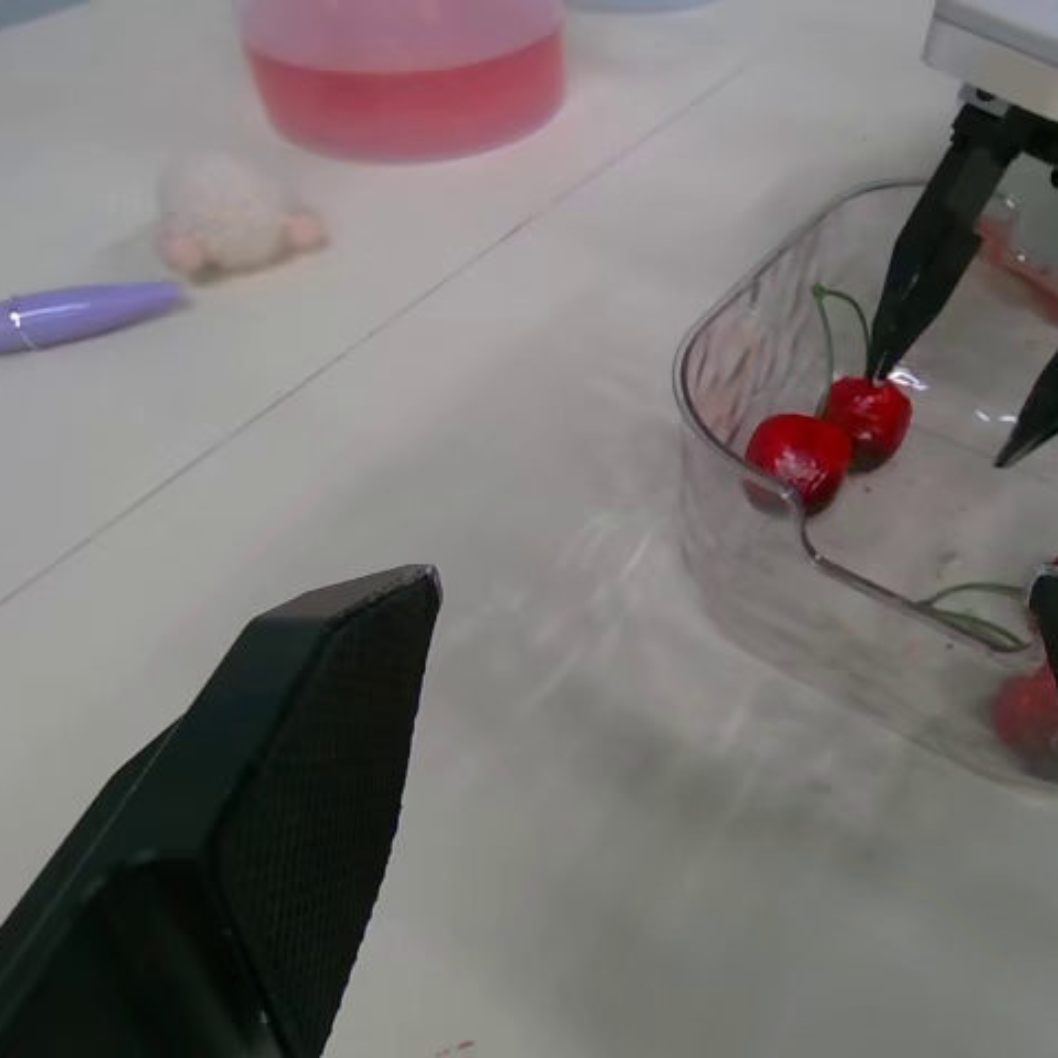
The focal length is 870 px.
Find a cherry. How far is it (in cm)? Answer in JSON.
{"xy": [867, 408], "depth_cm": 27.0}
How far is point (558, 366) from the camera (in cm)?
32.4
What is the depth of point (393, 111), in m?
0.408
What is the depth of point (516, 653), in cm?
24.1
